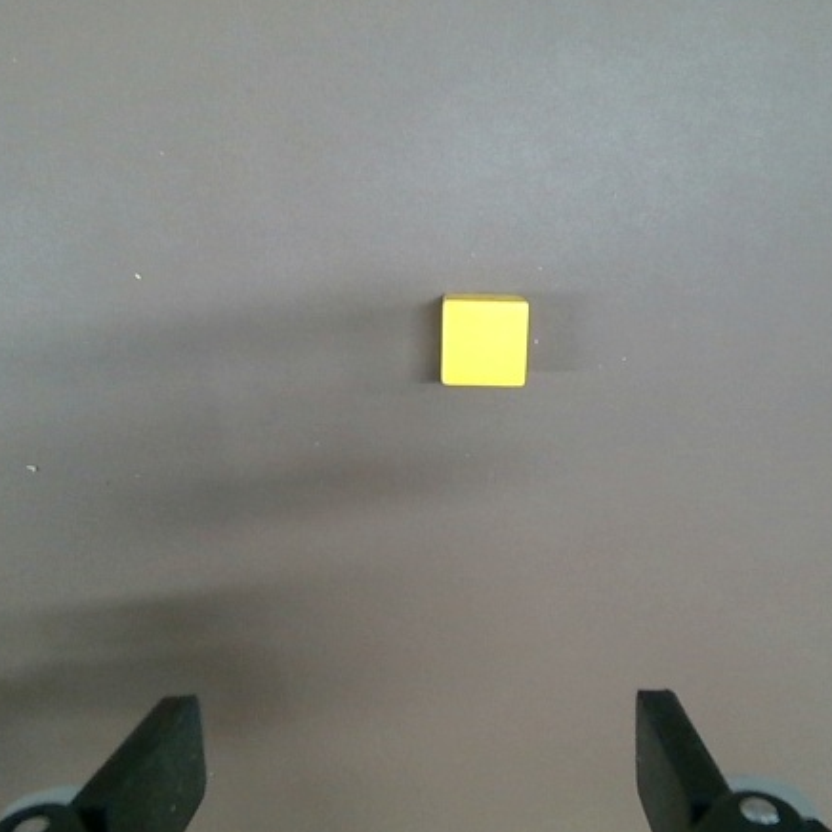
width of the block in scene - 4.9 centimeters.
